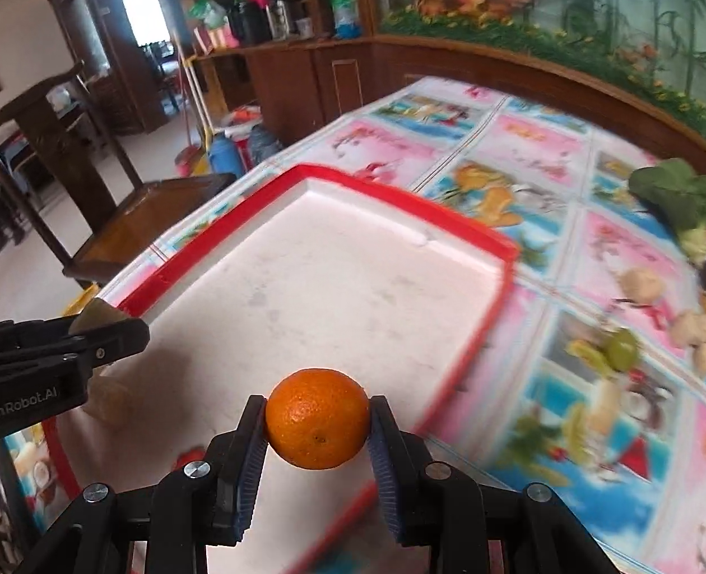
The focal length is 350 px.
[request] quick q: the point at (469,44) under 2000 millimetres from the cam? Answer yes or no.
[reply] yes
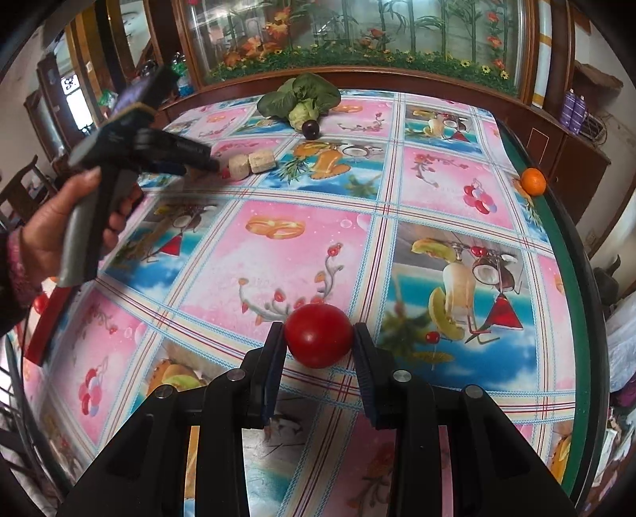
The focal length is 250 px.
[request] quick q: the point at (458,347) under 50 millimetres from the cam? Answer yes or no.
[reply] no
